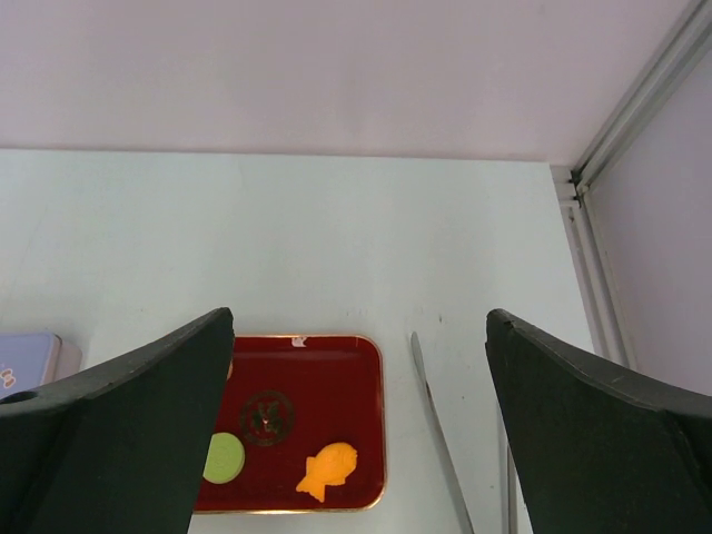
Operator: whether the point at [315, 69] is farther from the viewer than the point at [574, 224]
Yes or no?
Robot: No
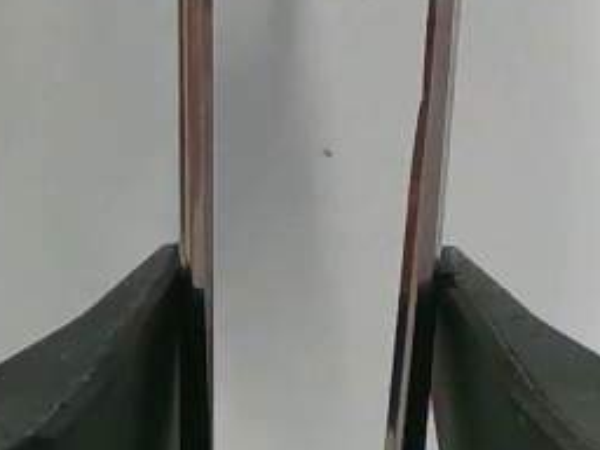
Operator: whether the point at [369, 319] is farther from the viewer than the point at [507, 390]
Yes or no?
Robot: Yes
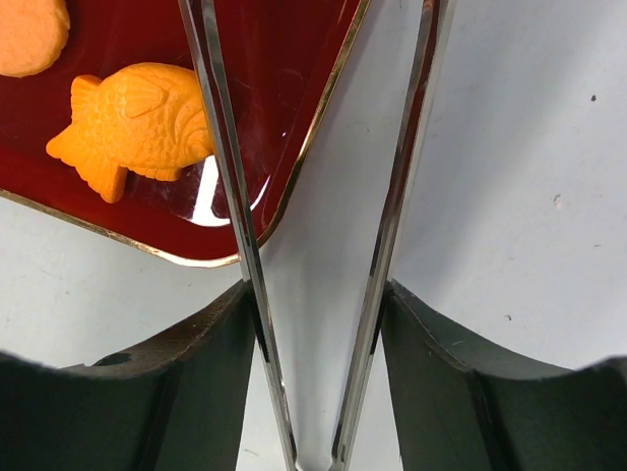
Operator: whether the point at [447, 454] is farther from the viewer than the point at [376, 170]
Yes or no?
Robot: No
